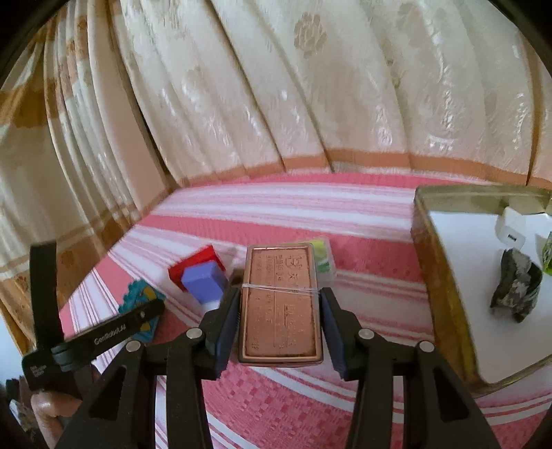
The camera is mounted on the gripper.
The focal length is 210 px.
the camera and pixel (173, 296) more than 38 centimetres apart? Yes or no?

no

